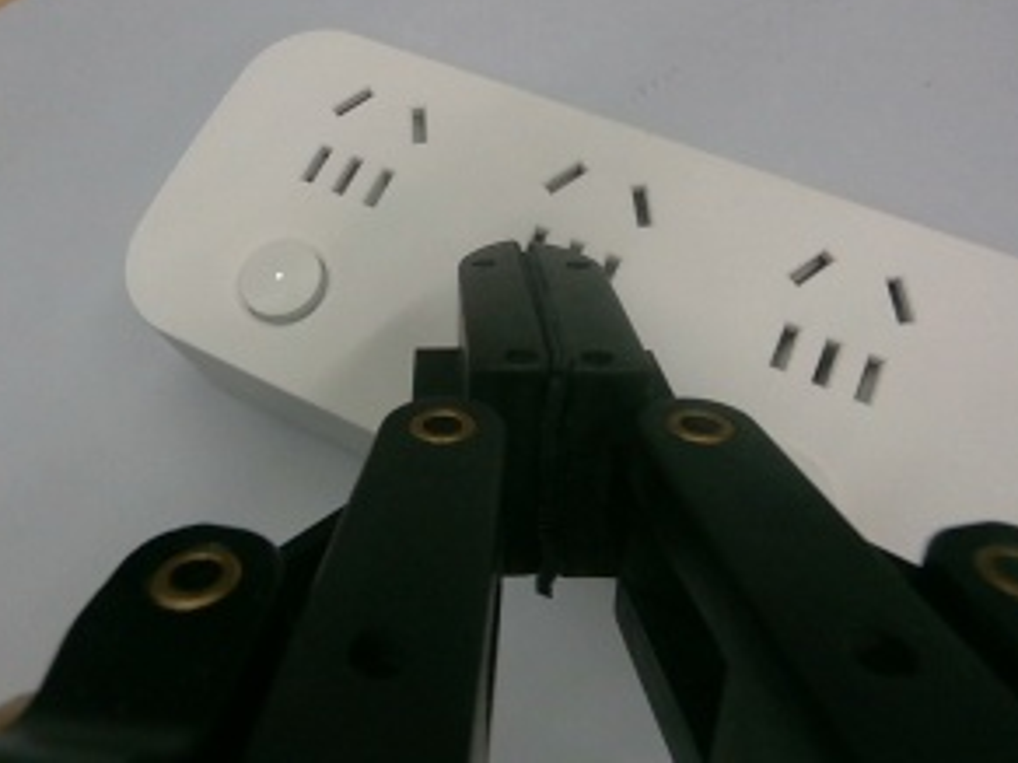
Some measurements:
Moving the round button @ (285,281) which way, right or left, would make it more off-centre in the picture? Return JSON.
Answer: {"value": "left"}
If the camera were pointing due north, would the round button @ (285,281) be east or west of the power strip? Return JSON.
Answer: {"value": "west"}
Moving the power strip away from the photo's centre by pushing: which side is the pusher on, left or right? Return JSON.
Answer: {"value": "left"}
